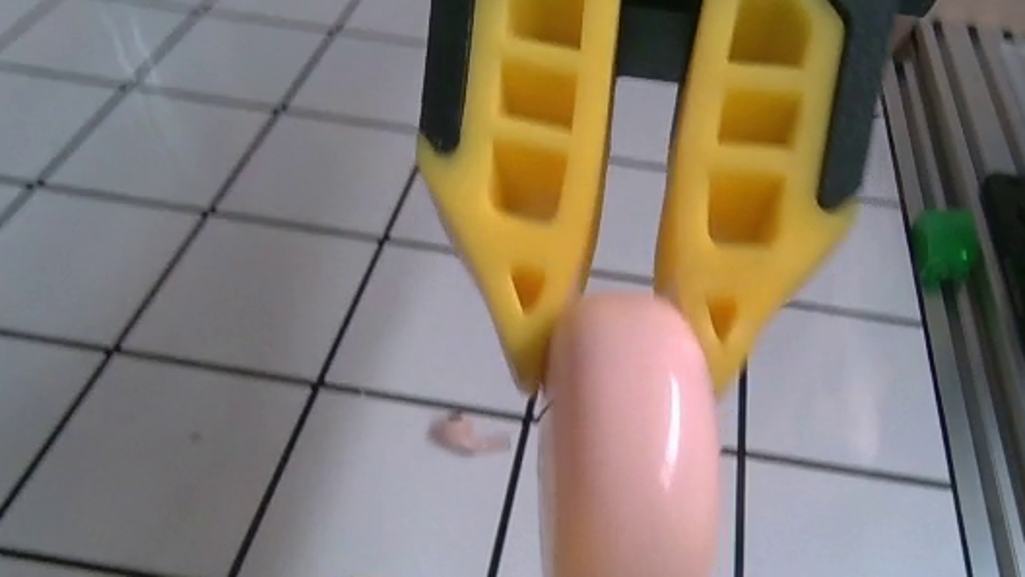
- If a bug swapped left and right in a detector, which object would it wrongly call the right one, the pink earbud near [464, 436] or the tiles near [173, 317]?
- The tiles
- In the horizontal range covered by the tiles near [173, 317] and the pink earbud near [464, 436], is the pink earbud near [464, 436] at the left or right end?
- Right
